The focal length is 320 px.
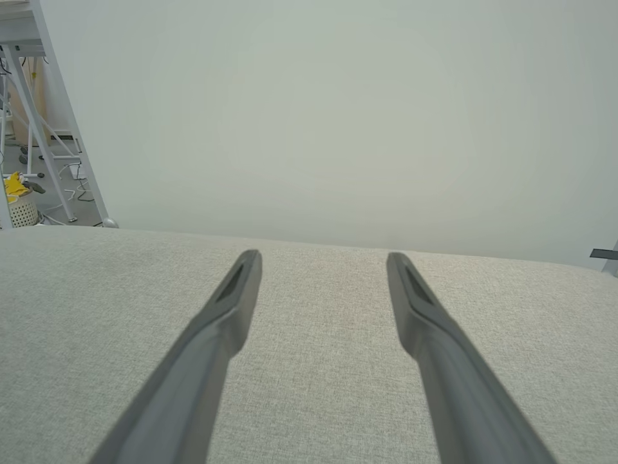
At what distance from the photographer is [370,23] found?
50.2cm

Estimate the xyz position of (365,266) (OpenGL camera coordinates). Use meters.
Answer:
(0.077, -0.047, -0.430)

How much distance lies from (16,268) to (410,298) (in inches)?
21.61

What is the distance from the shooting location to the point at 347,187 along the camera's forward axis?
653 mm

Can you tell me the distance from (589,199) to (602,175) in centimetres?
4.7

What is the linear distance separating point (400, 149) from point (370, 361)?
0.429 metres

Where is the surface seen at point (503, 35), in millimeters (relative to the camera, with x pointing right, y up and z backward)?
(300, 304, -471)

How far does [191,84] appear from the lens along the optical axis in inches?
24.42

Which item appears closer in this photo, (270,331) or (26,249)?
(270,331)

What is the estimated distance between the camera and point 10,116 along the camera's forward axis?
7.107 feet

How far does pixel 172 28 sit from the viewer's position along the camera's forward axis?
1.889 ft

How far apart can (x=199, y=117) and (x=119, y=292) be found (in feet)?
1.370

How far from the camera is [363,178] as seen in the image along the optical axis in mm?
637

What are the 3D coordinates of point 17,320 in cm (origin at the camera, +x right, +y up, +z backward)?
(-31.4, -9.5, -32.9)

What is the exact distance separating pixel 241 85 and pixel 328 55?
176mm

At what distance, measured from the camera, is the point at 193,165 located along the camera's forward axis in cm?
71.1

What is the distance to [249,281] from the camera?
0.306ft

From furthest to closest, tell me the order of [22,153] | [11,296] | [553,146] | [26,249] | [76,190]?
[22,153] → [76,190] → [553,146] → [26,249] → [11,296]

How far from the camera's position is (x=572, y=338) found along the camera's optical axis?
31.0cm

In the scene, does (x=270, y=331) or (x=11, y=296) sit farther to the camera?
(x=11, y=296)

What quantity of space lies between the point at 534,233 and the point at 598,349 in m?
0.371

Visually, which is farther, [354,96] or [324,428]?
[354,96]

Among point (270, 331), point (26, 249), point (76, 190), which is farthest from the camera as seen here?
point (76, 190)
